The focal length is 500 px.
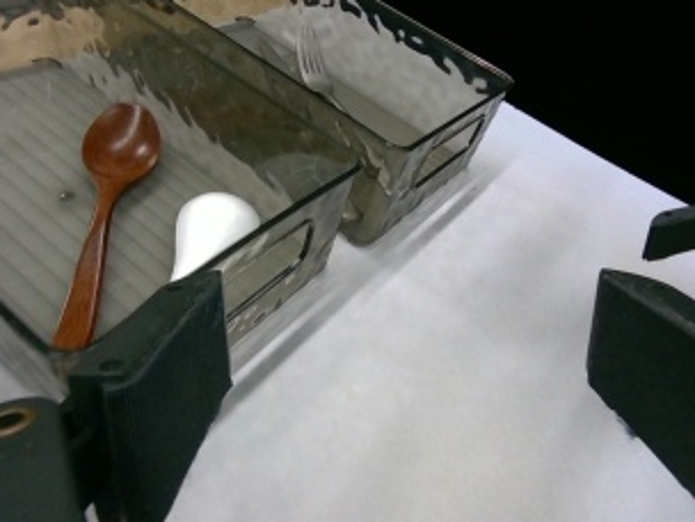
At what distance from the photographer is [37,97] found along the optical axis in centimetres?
32.7

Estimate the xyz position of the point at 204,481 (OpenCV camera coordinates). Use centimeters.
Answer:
(-5.7, 8.9, 20.1)

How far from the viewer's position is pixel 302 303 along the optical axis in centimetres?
27.1

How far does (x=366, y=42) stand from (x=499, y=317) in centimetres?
25.0

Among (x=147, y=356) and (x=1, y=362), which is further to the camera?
(x=1, y=362)

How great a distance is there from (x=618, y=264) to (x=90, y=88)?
0.40m

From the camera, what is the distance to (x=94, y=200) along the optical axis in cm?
28.1

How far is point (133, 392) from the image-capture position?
64 millimetres

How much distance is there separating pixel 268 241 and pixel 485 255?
182 mm

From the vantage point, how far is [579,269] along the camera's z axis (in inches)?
13.69

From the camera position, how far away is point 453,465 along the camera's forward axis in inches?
9.00

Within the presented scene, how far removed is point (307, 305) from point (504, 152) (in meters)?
0.25

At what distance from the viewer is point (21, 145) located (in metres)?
0.29

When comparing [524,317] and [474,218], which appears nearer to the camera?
[524,317]

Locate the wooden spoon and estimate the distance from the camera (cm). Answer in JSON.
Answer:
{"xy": [108, 204], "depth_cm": 26.5}

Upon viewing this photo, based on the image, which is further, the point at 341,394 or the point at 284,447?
the point at 341,394

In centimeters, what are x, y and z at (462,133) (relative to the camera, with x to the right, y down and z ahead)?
(7.6, -8.3, 32.1)

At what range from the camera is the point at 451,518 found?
0.697ft
